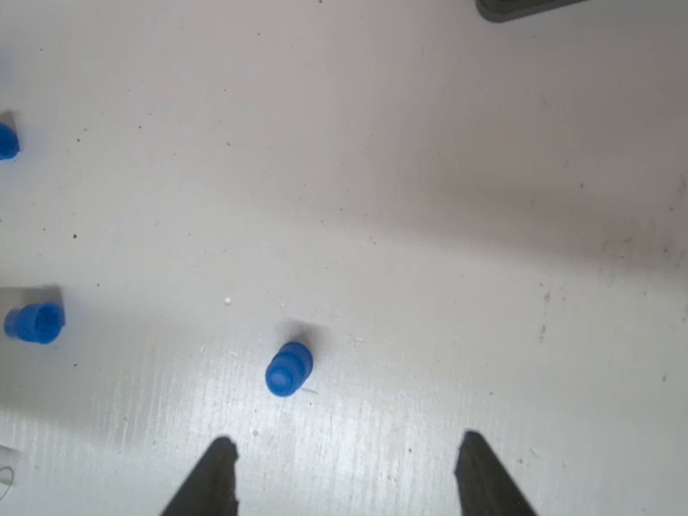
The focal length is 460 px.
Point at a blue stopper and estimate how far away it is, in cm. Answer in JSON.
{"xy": [291, 365], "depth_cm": 18.1}
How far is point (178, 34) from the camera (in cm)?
20.5
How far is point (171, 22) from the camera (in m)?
0.205
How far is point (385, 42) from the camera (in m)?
0.189
